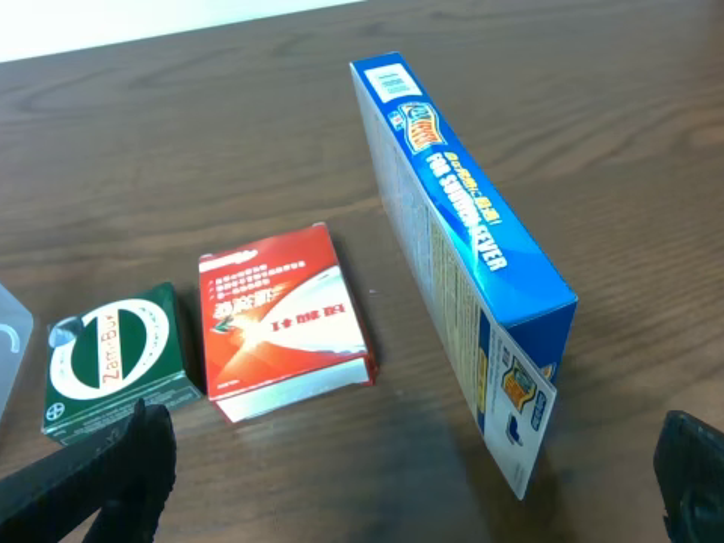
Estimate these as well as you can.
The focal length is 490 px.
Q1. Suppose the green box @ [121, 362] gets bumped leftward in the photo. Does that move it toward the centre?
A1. no

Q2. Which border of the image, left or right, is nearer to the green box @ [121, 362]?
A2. left

